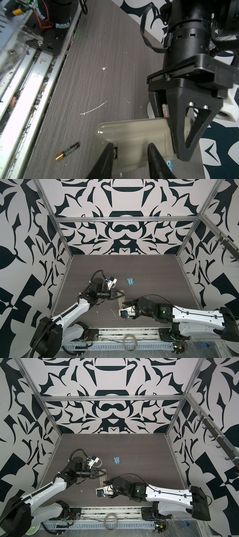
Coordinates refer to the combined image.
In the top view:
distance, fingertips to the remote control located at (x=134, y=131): 0.6 inches
